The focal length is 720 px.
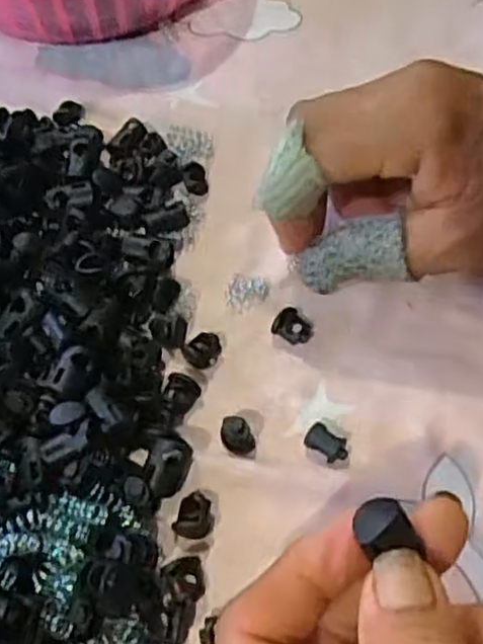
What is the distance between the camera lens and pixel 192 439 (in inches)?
10.19

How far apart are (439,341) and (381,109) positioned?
3.58 inches

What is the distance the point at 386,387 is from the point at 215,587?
9.5 centimetres

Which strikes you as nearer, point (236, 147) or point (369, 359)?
point (369, 359)

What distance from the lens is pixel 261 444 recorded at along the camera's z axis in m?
0.256

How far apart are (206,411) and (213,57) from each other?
21.0 centimetres

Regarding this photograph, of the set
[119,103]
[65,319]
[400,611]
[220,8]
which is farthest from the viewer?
[220,8]

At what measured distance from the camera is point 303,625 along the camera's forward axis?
0.572 ft

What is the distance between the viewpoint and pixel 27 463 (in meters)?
0.235

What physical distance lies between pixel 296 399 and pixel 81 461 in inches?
3.22

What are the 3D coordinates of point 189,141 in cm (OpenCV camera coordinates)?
(-2.5, -8.5, 33.9)

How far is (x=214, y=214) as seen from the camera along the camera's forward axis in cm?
31.9

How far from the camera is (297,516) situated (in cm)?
23.8

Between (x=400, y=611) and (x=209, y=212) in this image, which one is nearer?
(x=400, y=611)

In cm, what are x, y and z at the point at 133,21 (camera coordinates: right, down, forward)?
(-5.8, -15.9, 38.0)

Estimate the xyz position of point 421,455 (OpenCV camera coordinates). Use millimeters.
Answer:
(62, 46, 251)

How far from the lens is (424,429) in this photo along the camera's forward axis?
10.13 inches

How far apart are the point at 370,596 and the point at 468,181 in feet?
0.446

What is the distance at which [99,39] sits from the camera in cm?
38.7

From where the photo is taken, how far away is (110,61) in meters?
0.381

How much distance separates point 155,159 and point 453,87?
14.0cm

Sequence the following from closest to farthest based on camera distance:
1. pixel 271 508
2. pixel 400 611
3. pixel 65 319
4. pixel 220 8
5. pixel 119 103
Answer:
pixel 400 611 < pixel 271 508 < pixel 65 319 < pixel 119 103 < pixel 220 8

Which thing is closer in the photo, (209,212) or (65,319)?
(65,319)
